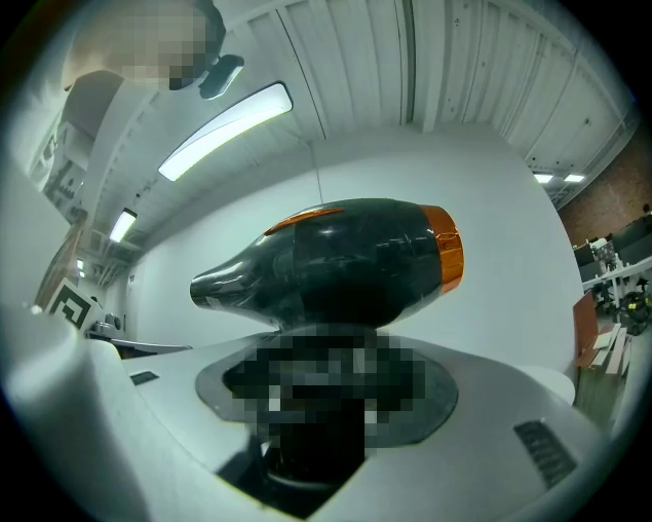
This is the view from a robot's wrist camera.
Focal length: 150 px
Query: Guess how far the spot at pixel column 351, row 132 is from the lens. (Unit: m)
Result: Approx. 1.135 metres.
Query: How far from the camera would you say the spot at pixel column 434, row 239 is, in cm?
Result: Approx. 7.9 centimetres.
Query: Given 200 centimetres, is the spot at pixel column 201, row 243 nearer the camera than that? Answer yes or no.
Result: Yes.
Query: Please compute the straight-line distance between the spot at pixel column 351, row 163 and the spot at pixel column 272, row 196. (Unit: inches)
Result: Approx. 25.5 inches.
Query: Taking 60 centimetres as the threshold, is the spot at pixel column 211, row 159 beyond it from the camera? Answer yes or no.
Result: Yes.
